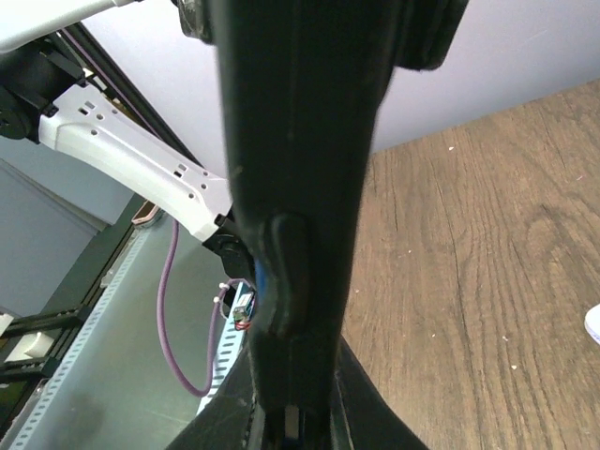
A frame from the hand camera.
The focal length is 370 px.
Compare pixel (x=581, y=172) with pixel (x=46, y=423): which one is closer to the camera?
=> Pixel (x=581, y=172)
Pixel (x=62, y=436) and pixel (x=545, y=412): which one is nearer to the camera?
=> Pixel (x=545, y=412)
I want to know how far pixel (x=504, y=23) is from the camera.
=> 20.1 in
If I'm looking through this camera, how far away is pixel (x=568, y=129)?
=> 17.6 in
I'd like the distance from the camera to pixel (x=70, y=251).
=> 124.2 in
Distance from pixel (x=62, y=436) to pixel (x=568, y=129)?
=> 31.6 in
